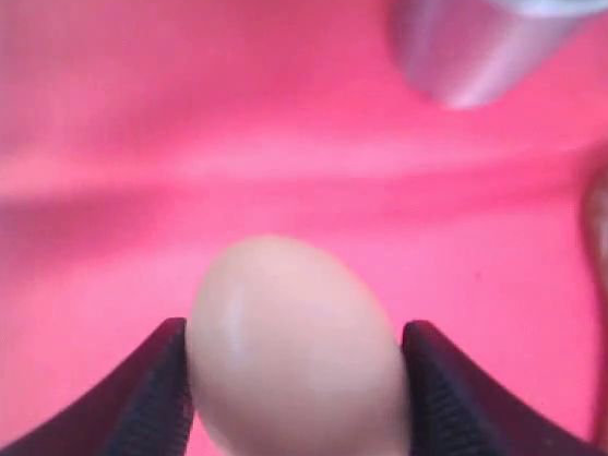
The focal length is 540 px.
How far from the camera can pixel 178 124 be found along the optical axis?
0.208 meters

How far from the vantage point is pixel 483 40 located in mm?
150

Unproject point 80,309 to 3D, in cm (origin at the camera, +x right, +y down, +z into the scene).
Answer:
(-8.2, 3.0, 19.9)

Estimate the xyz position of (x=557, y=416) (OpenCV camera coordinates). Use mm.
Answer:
(87, 65, 191)

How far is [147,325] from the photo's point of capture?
19.8cm

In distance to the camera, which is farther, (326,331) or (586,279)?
(586,279)

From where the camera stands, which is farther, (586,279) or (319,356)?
(586,279)

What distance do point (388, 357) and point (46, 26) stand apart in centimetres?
19.3

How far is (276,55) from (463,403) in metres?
0.163

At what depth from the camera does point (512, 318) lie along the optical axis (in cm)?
19.6

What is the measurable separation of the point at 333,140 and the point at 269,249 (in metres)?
0.106

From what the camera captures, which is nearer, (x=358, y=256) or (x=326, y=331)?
(x=326, y=331)

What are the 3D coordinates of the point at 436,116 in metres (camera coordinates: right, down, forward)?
(0.051, -0.043, 0.208)

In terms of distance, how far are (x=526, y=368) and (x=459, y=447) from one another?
0.122m

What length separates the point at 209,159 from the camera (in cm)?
20.6

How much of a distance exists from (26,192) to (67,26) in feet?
0.226

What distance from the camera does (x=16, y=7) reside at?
215mm

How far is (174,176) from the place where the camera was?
0.205 metres

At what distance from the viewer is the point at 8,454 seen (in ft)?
0.224

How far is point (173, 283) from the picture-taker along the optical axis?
200 millimetres

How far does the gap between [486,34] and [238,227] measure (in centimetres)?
10.7
